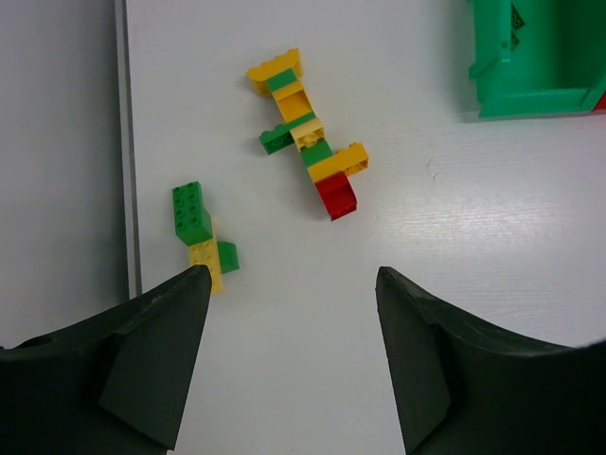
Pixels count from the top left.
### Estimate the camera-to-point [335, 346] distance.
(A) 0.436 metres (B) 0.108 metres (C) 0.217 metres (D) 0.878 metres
A

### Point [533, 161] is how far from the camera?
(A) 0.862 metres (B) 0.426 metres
B

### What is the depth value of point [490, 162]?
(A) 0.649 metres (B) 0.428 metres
B

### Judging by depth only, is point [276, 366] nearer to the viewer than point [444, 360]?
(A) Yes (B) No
B

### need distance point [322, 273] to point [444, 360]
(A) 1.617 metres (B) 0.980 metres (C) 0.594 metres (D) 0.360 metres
D

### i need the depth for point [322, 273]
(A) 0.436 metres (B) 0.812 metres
A

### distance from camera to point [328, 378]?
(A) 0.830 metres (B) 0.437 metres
B

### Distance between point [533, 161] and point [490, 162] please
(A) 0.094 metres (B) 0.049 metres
B

